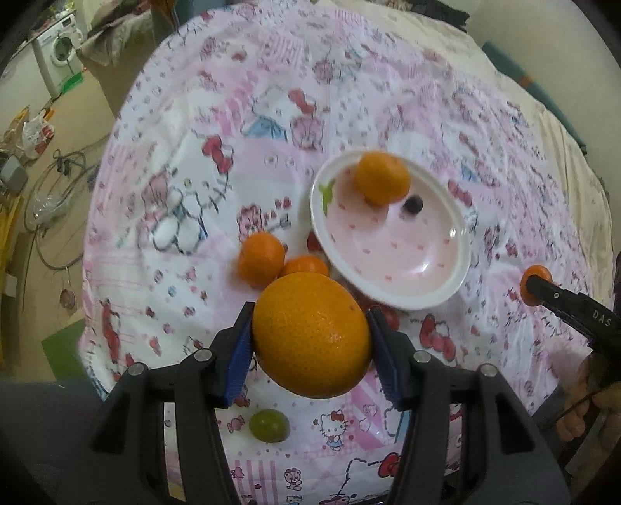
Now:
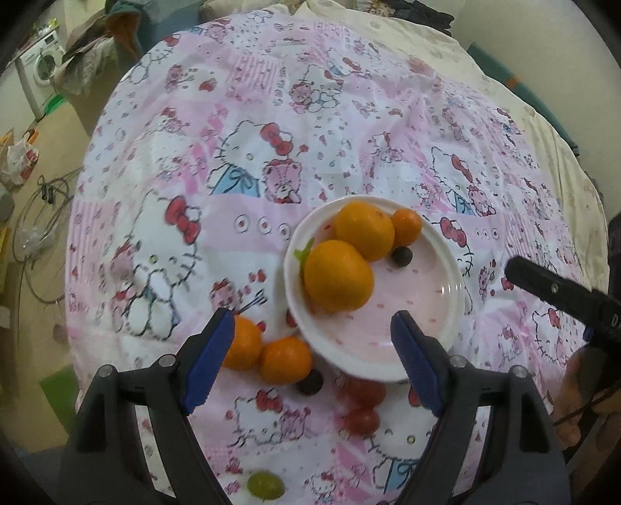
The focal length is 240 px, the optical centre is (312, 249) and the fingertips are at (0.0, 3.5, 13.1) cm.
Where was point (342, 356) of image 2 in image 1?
[361, 281]
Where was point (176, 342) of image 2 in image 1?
[202, 255]
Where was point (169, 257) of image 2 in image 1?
[203, 181]
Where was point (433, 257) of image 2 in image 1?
[441, 210]
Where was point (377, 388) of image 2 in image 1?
[393, 315]
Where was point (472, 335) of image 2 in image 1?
[479, 287]
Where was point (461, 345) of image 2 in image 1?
[468, 294]
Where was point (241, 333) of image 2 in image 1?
[266, 246]
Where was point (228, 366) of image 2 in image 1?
[250, 280]
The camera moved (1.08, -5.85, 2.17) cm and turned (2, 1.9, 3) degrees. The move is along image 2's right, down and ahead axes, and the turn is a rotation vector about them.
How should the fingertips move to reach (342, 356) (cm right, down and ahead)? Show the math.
In image 1: (361, 281)
Lens distortion: too large to triangulate
Depth by eye ≈ 18.5 cm
Right of the camera ≈ 2.5 cm
Down from the camera ≈ 8.9 cm
From the fingertips = (right, down, depth) − fingertips = (2.5, 8.9, 18.5) − (0.0, 3.5, 13.1) = (2.5, 5.4, 5.4) cm
Would the fingertips close on that exact spot? no
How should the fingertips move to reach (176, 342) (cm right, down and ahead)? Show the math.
In image 1: (202, 255)
Lens distortion: too large to triangulate
Depth by eye ≈ 16.2 cm
Right of the camera ≈ -11.0 cm
Down from the camera ≈ 7.6 cm
From the fingertips = (right, down, depth) − fingertips = (-11.0, 7.6, 16.2) − (0.0, 3.5, 13.1) = (-11.0, 4.1, 3.1) cm
Would the fingertips close on that exact spot? no
